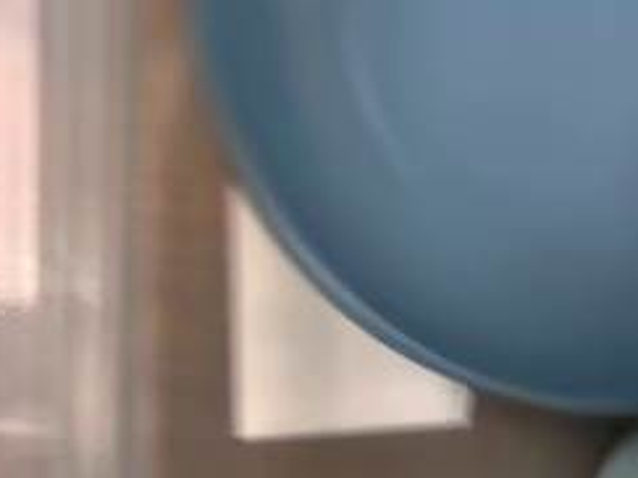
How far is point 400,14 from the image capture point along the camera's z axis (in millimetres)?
242

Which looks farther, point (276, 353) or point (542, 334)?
point (276, 353)

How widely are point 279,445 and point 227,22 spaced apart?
0.118 metres

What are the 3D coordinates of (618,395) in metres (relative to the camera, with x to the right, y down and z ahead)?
(0.072, 0.038, 0.195)

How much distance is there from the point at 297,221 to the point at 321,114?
46mm

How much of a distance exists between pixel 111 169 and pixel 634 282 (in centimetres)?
15.0

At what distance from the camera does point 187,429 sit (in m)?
0.248

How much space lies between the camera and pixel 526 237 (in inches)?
9.60

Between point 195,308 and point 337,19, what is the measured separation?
0.291 ft

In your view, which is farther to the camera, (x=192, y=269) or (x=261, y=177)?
(x=192, y=269)

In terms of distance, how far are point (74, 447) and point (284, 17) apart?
0.417 feet

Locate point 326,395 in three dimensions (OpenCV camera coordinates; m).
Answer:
(0.003, 0.046, 0.255)

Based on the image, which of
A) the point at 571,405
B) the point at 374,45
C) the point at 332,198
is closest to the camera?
the point at 571,405

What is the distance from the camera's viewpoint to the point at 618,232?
24.7 centimetres

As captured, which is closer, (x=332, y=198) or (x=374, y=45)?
(x=332, y=198)

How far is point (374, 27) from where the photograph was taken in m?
0.239

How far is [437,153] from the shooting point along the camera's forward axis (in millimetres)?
243

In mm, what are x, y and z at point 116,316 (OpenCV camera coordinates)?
(-54, 22, 247)

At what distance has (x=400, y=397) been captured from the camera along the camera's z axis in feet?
0.847

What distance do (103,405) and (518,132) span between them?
5.48 inches

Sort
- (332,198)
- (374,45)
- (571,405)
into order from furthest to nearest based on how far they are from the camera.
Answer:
(374,45), (332,198), (571,405)

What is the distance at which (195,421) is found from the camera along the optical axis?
0.814 ft

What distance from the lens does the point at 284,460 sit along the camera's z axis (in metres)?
0.251
